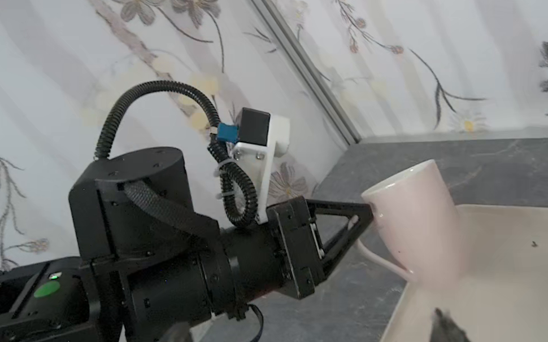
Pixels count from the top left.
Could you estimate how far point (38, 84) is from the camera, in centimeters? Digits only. 62.7
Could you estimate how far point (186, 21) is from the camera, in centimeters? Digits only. 72.2
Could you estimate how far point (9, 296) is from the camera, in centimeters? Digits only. 29.2
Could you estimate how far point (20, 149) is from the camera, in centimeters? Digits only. 62.6
